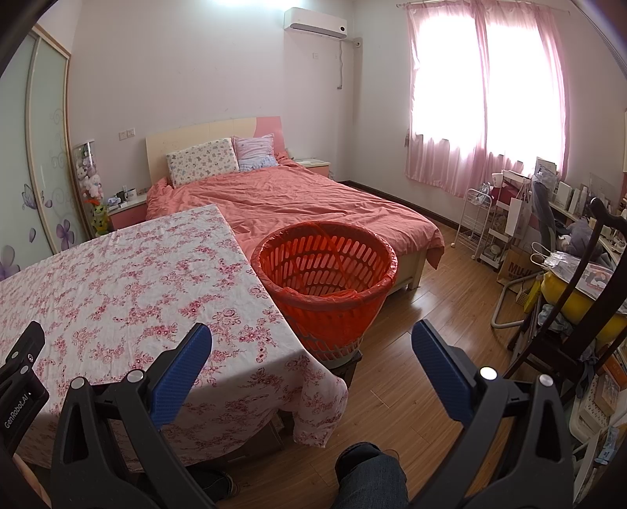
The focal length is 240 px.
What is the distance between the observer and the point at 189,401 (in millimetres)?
204

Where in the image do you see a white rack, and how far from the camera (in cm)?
[474,223], 195.7 cm

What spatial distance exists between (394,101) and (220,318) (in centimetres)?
301.6

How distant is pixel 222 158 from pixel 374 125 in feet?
6.293

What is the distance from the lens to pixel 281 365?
25.5 centimetres

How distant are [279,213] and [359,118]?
7.834 feet

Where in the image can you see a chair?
[597,311]

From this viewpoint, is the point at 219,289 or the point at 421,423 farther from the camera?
the point at 421,423

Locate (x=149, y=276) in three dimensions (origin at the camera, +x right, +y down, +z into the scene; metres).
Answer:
(-0.297, 0.038, 0.368)

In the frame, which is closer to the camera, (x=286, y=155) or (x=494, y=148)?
(x=494, y=148)

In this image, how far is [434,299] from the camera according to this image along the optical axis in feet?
4.480

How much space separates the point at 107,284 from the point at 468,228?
263.2 cm

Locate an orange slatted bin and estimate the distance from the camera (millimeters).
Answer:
(325, 282), 636 millimeters

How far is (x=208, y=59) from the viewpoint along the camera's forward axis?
166.9 cm

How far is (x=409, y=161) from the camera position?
8.013ft

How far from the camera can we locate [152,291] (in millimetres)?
334

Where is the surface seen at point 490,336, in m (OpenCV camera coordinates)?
(1.018, 0.466, 1.051)

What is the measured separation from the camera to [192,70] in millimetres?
1645

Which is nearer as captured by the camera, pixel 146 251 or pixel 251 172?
pixel 146 251

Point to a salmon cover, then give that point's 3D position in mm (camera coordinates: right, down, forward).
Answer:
(313, 204), at (5, -303, 1402)

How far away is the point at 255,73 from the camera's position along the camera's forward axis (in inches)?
79.34
